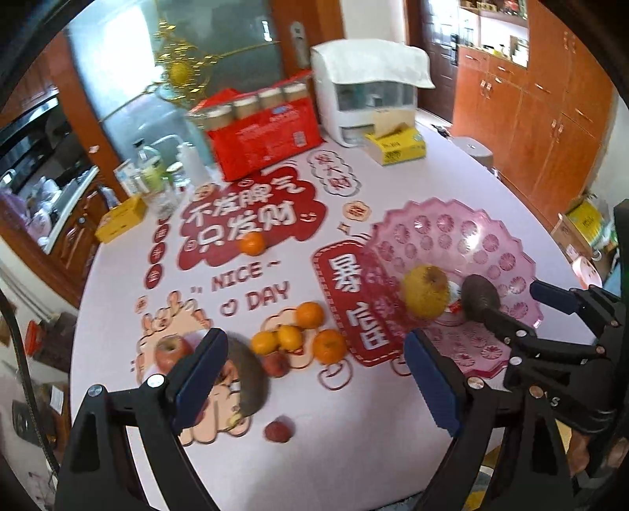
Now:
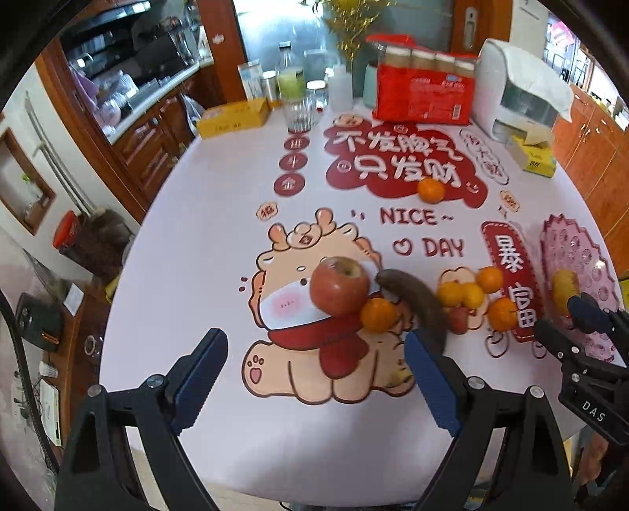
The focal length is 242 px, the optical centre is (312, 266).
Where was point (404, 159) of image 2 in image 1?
[241, 217]
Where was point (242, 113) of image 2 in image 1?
[124, 214]
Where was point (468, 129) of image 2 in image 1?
[319, 149]
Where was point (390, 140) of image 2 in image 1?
[232, 201]
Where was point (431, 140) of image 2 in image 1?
[272, 183]
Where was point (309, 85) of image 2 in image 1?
[169, 169]
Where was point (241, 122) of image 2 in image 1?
[126, 223]
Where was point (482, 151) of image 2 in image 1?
[330, 168]
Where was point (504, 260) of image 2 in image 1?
[341, 283]
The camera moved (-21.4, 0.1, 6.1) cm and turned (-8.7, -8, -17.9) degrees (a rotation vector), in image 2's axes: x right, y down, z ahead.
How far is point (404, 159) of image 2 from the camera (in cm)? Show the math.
Match in image 1: (241, 217)
Lens distortion: too large to triangulate
Depth by eye ≈ 42.0 cm
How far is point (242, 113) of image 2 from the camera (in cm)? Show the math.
Match in image 1: (124, 214)
Lens distortion: too large to triangulate
Depth by eye ≈ 49.8 cm
